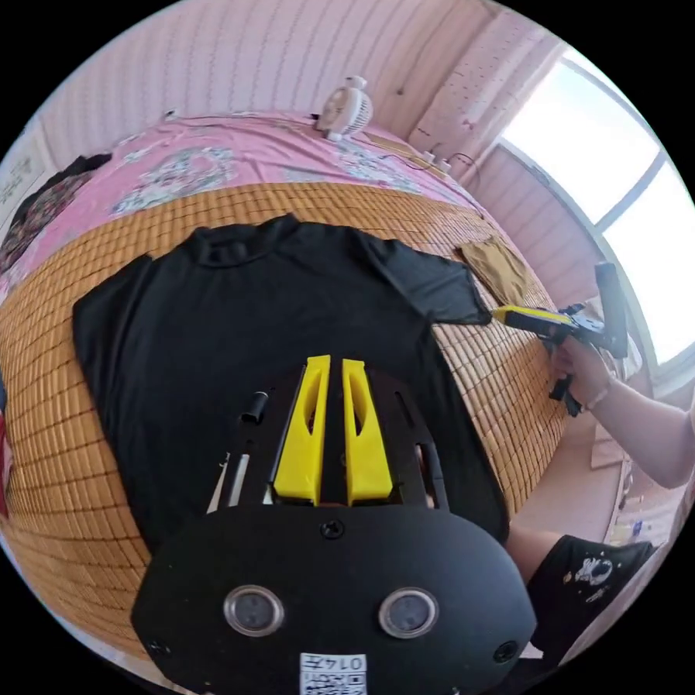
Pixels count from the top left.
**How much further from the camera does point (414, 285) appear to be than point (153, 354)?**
0.22 metres.

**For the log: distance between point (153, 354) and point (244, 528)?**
0.32 metres.

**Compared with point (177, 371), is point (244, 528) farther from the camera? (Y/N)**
N.

